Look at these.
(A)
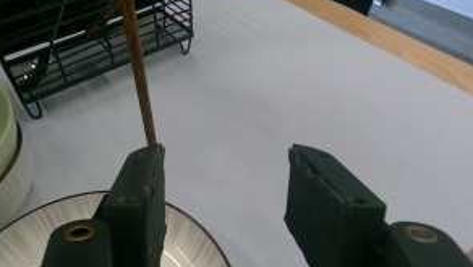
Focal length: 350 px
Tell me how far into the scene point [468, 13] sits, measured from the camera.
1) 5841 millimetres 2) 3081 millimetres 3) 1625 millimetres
3
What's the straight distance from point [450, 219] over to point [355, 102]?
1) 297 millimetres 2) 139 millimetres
2
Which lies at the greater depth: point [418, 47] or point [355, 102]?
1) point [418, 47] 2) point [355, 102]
1
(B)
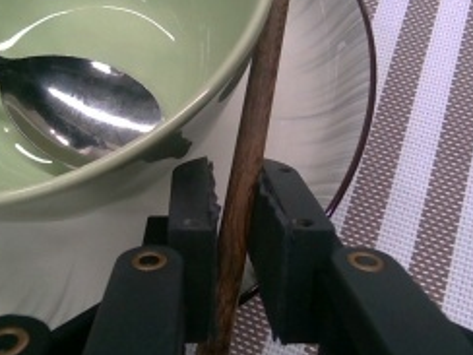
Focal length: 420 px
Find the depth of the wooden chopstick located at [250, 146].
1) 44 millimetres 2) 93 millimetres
2
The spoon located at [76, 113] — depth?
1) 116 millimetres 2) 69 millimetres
1
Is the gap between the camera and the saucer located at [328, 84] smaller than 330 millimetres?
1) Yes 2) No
1
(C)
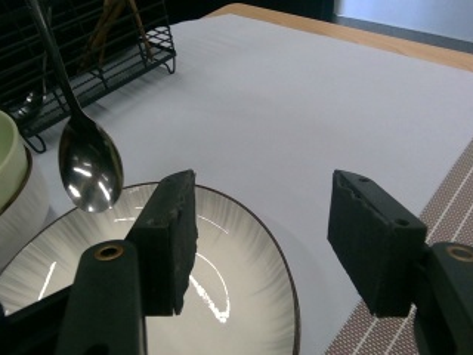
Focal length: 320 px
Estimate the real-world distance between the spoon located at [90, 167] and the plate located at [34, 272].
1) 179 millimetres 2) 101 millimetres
2
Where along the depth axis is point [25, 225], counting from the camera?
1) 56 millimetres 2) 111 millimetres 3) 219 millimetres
3
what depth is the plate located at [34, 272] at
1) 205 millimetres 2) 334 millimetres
1
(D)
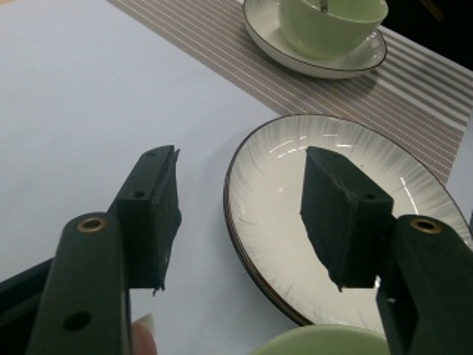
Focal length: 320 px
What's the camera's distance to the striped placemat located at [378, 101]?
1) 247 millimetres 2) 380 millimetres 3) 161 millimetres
2
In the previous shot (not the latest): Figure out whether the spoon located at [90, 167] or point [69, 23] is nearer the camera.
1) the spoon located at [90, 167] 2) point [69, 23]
1
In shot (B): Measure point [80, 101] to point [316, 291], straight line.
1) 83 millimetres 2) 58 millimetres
1
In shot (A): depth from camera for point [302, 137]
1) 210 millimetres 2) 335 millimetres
2
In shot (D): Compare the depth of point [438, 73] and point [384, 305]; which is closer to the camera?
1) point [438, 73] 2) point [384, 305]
2
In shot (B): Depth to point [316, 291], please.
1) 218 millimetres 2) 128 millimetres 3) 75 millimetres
3
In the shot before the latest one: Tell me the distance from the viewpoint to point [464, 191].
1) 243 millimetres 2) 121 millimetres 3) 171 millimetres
1
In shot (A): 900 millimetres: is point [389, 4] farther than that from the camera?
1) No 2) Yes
2
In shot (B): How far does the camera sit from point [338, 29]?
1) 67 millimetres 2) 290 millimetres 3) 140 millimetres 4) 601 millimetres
3
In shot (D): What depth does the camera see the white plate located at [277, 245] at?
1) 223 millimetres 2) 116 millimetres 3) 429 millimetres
1
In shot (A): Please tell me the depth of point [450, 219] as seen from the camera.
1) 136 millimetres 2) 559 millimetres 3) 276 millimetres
3
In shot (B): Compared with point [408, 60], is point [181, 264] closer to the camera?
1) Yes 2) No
1
